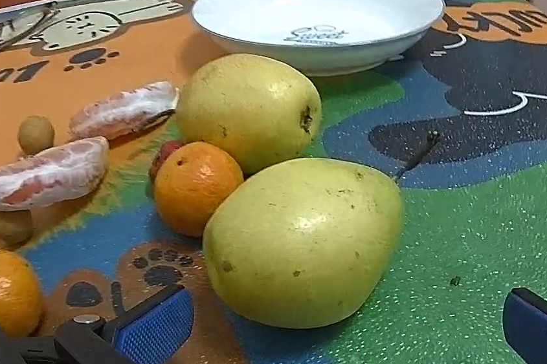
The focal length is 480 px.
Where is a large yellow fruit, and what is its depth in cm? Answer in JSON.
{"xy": [255, 107], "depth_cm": 21.7}
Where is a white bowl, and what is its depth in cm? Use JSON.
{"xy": [323, 20], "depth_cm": 41.6}
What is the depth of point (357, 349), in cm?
17.3
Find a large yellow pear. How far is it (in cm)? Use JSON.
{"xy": [301, 242], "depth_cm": 14.9}
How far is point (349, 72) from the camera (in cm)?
33.2
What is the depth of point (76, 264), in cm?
20.0
